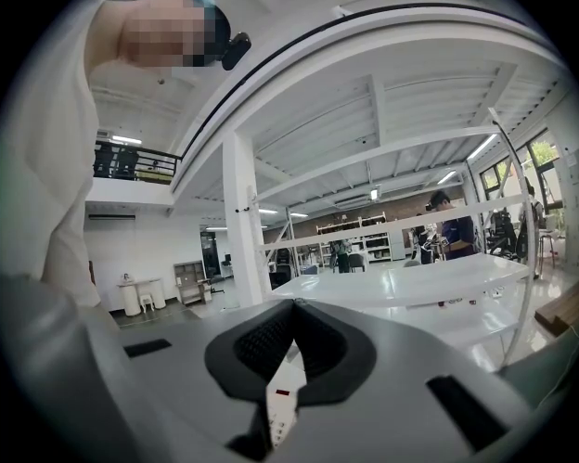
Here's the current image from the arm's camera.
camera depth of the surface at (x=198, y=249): 4.09 m
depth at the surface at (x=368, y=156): 0.68 m
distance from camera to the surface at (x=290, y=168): 2.69 m
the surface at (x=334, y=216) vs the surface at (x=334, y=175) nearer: the surface at (x=334, y=175)
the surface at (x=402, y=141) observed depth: 0.56 m
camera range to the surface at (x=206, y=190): 2.91 m
